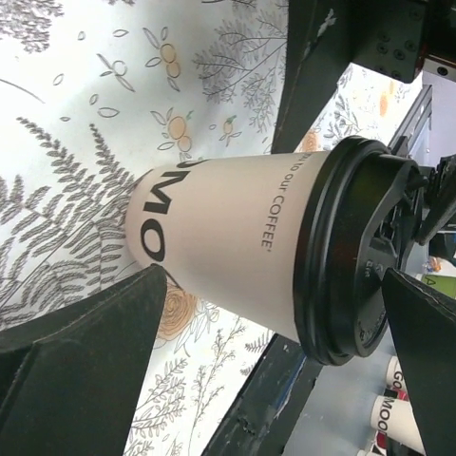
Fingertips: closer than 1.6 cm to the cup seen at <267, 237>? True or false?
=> false
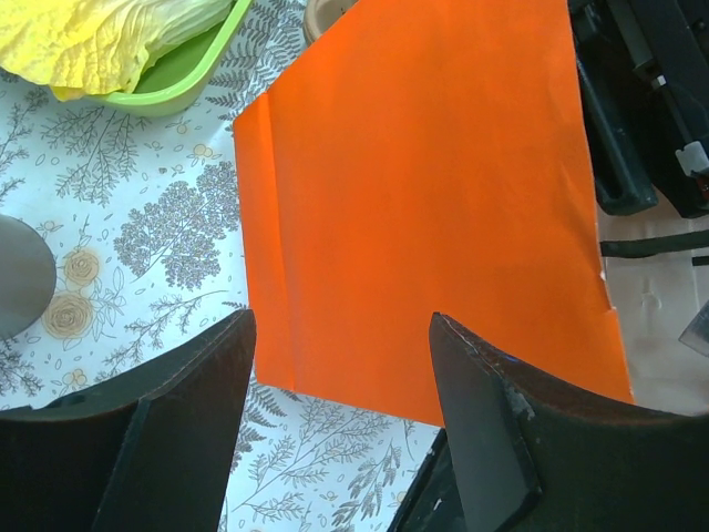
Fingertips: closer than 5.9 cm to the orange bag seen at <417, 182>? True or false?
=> false
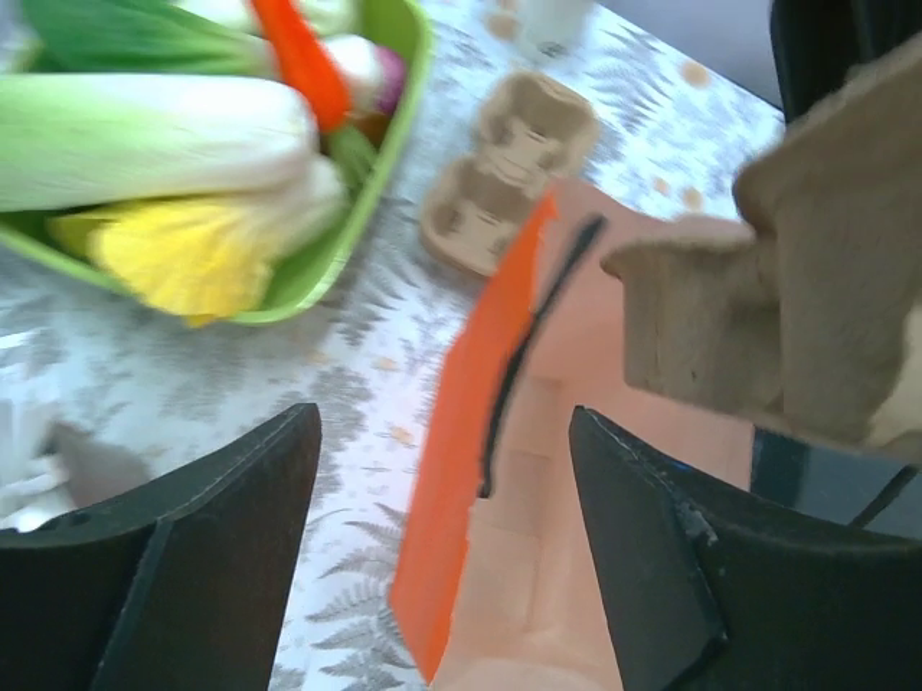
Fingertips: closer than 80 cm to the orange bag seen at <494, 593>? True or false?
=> true
